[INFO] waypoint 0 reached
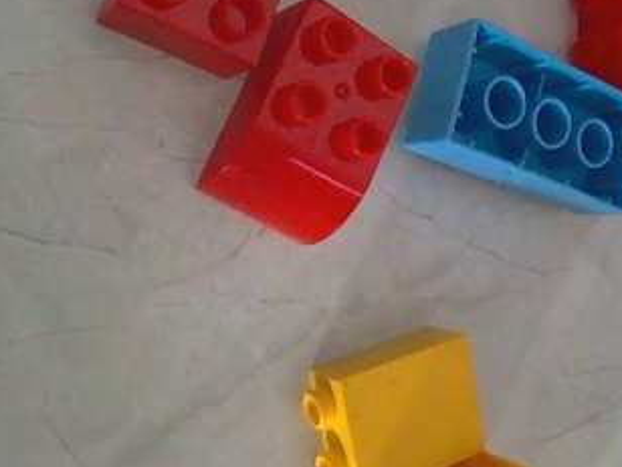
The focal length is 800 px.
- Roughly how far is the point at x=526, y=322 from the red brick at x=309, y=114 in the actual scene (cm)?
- About 9.9 cm, straight-line.
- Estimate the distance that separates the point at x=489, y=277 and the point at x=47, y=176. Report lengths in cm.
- approx 12.1 cm
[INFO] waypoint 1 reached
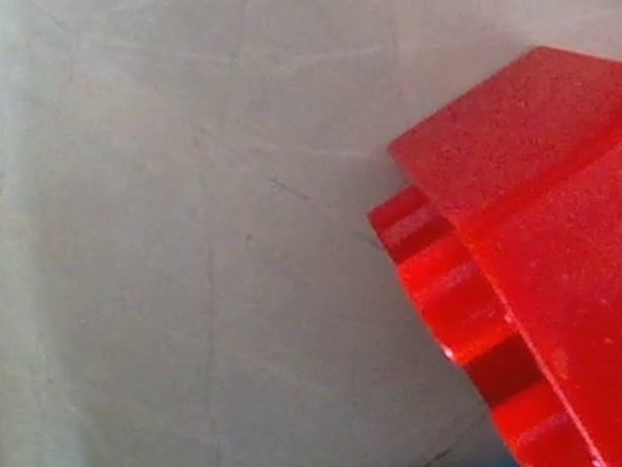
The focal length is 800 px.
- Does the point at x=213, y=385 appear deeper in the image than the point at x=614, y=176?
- Yes.
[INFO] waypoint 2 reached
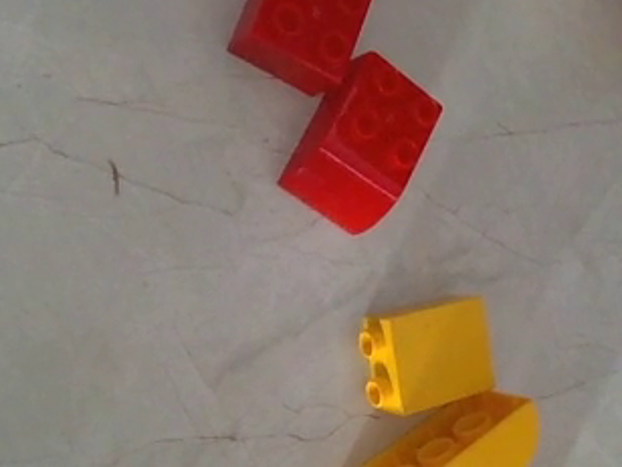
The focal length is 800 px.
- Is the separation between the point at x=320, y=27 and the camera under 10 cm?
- No.
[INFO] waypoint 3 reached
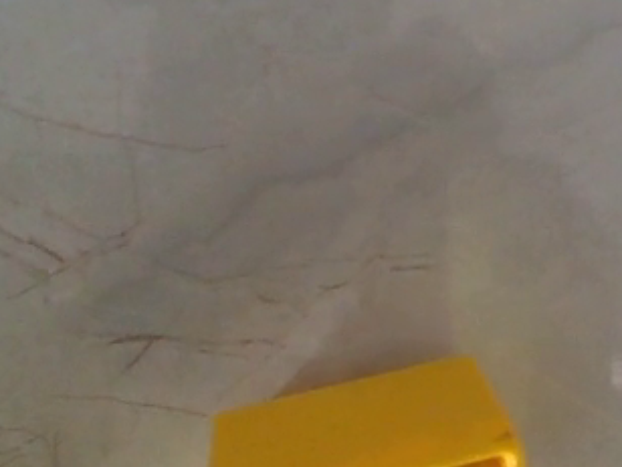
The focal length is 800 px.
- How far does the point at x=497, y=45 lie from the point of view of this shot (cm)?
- Its depth is about 8.7 cm.
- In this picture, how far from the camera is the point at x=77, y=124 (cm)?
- Around 8.7 cm.
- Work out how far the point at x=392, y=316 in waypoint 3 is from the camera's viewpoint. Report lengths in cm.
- About 9.6 cm from the camera.
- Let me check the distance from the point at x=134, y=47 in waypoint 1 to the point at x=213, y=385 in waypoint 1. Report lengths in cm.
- Somewhere around 3.7 cm.
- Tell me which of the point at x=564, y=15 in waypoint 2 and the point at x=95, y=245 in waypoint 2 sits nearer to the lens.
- Closer: the point at x=95, y=245 in waypoint 2
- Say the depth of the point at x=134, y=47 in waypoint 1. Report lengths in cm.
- The camera is 7.7 cm from the point at x=134, y=47 in waypoint 1.
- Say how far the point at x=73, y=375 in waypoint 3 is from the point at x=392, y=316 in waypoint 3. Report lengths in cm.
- Best guess: 3.9 cm.
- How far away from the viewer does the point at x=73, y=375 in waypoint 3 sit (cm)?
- Maybe 9.6 cm.
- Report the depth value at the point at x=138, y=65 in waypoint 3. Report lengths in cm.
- 8.5 cm from the camera.
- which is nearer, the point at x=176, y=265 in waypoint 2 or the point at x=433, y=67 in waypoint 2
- The point at x=176, y=265 in waypoint 2 is closest.
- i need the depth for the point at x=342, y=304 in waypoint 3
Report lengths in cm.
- I'd estimate 9.5 cm.
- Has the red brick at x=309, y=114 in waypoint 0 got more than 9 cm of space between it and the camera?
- Yes.
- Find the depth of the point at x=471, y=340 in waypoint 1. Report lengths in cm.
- Somewhere near 6.0 cm.
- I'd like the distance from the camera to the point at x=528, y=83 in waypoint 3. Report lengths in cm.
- Roughly 8.9 cm from the viewpoint.
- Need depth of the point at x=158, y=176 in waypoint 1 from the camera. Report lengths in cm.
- It's roughly 8.1 cm from the lens.
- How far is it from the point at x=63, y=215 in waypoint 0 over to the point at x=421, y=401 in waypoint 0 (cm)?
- approx 9.4 cm
